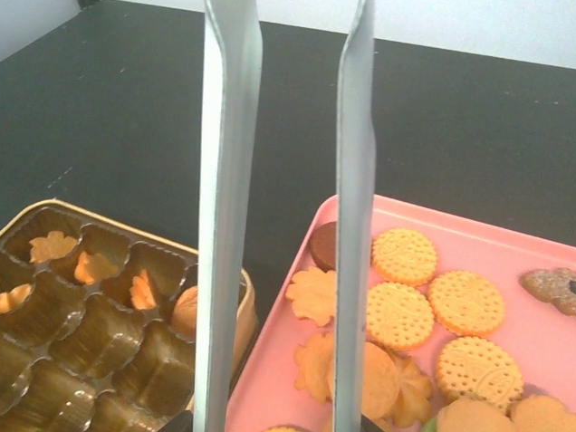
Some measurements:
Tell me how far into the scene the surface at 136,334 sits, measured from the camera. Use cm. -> It's roughly 24.6 cm from the lens.
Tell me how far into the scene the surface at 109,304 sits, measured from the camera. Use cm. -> It's roughly 22.8 cm from the lens.
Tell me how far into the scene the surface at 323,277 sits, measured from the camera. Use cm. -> It's roughly 27.5 cm from the lens.
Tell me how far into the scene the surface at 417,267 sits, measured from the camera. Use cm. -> It's roughly 28.2 cm from the lens.
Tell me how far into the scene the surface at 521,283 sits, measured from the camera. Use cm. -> It's roughly 28.4 cm from the lens.
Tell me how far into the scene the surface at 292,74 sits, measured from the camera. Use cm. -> It's roughly 47.7 cm from the lens.
